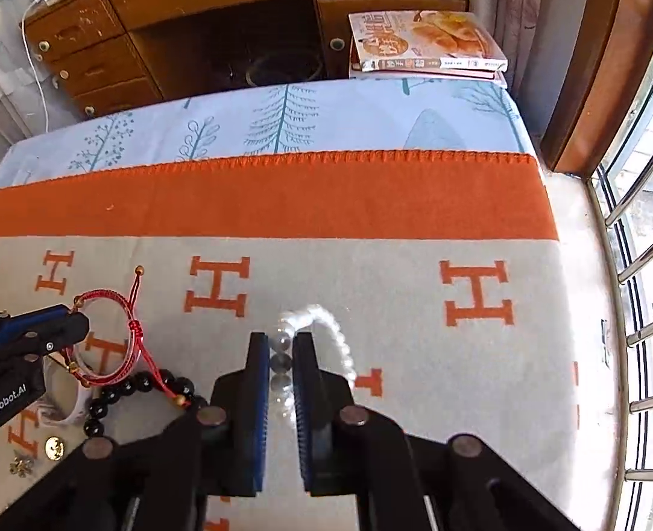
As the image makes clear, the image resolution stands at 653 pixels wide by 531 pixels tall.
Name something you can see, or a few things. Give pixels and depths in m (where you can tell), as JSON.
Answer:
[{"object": "white pearl bracelet", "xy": [331, 320]}, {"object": "white smartwatch", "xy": [64, 400], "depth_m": 0.217}]

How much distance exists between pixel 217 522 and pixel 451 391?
16.0 cm

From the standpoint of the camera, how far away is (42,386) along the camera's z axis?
0.387ft

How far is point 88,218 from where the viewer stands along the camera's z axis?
29.1 centimetres

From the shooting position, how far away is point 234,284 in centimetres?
24.4

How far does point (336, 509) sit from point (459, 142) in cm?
27.5

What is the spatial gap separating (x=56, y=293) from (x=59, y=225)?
0.078m

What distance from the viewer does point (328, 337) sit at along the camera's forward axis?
0.729ft

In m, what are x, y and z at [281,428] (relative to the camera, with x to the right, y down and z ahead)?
(-0.024, 0.096, 0.202)

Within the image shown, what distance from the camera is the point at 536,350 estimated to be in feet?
0.658

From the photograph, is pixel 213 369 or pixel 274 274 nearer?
pixel 213 369

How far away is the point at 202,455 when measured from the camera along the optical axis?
2.75 inches

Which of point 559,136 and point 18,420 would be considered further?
point 559,136

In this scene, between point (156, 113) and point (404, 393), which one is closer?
point (404, 393)

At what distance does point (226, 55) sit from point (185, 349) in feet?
3.498

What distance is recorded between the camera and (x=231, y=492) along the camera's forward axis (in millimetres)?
66

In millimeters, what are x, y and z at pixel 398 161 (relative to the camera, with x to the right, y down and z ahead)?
(57, -79, 272)

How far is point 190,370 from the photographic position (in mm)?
222
